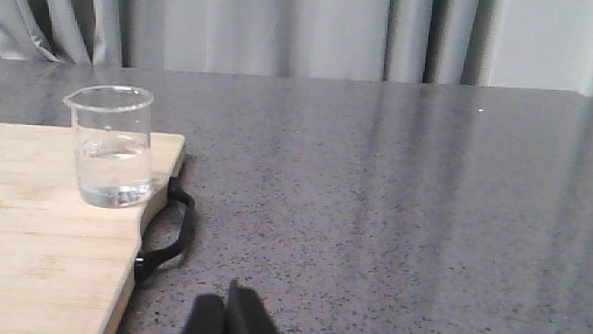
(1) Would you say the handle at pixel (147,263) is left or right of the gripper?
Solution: left
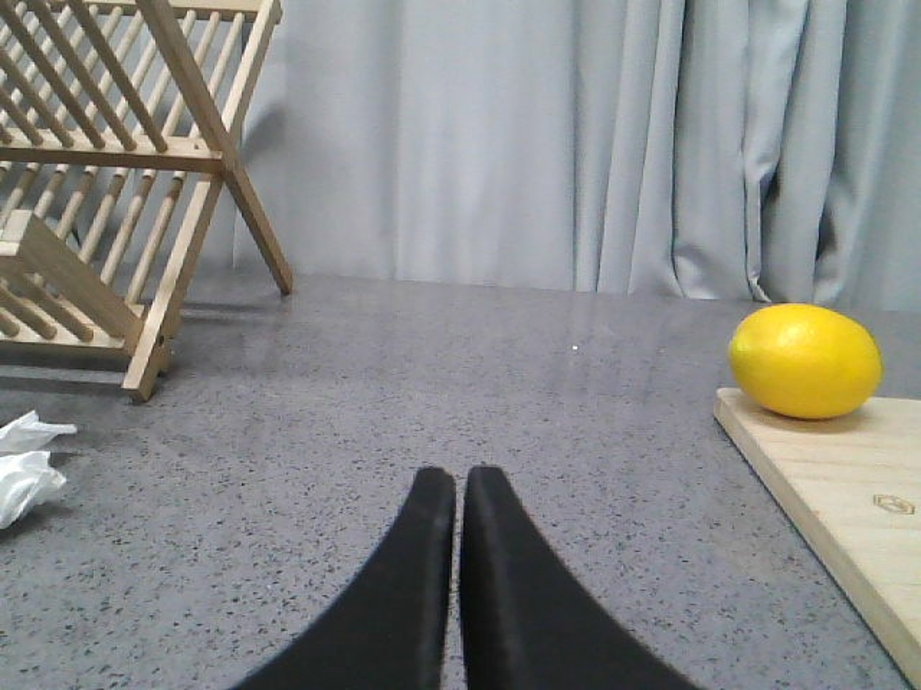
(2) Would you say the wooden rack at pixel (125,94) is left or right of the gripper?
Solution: left
